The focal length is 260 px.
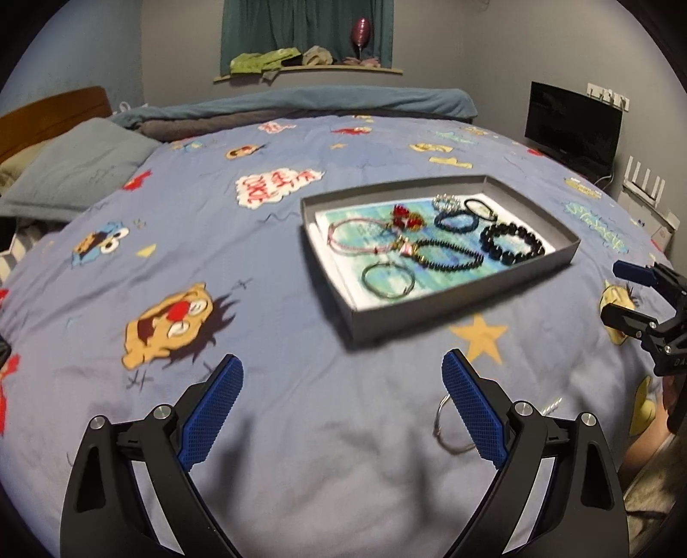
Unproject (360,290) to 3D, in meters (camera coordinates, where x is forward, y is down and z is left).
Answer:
(0.220, 0.006, -0.014)

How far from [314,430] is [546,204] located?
1.660 ft

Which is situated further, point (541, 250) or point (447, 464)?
point (541, 250)

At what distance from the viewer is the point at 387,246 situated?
0.267 metres

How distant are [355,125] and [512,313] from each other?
33.80 inches

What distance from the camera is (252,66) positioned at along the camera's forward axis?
145.4cm

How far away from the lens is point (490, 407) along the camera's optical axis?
69 millimetres

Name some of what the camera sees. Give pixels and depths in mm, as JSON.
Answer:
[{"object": "bed", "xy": [266, 326], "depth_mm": 191}, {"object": "tray", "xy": [533, 266], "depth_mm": 197}]

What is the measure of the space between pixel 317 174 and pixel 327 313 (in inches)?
12.24

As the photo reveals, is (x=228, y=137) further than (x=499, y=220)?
Yes

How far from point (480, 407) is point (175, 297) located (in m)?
0.254

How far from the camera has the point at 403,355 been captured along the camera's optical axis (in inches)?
6.89

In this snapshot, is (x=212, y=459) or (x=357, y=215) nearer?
(x=212, y=459)

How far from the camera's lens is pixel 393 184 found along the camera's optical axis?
0.320m

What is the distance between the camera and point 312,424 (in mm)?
138

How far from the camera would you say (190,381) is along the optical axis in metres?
0.146

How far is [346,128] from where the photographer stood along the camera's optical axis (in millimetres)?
773

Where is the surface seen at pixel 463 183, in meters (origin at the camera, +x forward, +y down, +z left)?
(0.347, -0.149, -0.180)
